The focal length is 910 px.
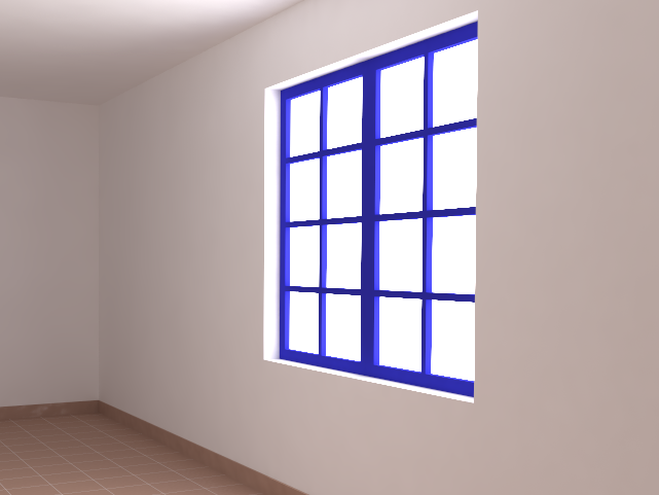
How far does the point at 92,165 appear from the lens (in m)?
7.38

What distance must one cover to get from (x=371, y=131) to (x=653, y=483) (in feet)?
6.75

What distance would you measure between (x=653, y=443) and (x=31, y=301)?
554 cm

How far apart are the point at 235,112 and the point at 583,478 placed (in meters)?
3.02

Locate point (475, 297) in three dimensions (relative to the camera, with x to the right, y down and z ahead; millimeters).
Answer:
(534, 186, 3349)

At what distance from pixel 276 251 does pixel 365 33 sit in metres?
1.35

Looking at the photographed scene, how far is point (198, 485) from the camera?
4.94 meters

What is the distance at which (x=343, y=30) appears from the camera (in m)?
4.17

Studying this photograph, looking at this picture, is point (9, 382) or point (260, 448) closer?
point (260, 448)

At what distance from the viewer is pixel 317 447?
4.32 meters

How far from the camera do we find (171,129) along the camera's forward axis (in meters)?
6.01

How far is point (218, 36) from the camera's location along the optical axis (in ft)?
17.0

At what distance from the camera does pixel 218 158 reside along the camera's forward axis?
535 cm

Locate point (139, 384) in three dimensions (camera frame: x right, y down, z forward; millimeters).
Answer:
(-1376, 989, 6521)

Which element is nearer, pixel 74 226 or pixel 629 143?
pixel 629 143

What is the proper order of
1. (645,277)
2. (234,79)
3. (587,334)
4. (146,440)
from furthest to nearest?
(146,440), (234,79), (587,334), (645,277)

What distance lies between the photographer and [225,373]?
17.2 ft

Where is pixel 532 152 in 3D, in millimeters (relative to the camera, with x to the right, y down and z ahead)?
(683, -318, 3115)

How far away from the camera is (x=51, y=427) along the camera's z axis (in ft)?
21.8

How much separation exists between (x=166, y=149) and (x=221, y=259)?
3.83 ft

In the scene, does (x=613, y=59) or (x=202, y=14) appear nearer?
(x=613, y=59)

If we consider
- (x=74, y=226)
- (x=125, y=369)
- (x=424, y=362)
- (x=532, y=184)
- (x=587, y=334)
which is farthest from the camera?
(x=74, y=226)

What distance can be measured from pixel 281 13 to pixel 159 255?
7.01 ft
